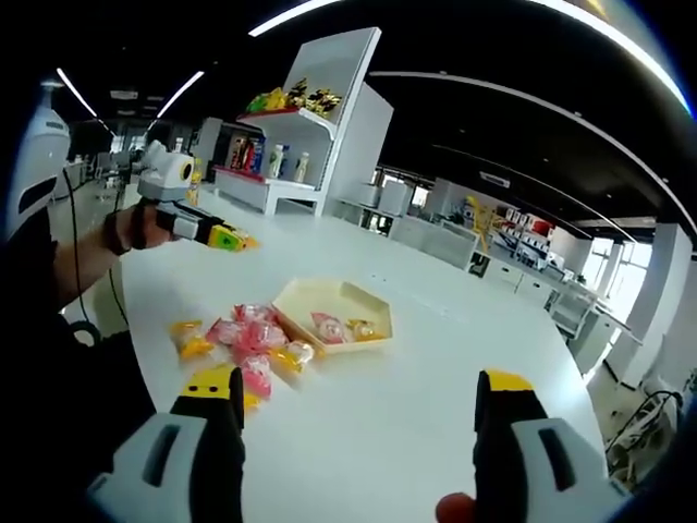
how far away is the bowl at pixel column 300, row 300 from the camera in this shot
Around 0.410 metres
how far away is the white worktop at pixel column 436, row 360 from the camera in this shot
Around 0.357 metres
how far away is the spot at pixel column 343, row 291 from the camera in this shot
Around 0.476 metres
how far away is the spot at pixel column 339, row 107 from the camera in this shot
Around 1.074 metres
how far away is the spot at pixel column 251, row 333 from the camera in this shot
Around 0.267 metres
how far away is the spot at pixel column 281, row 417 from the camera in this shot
Around 0.190 metres
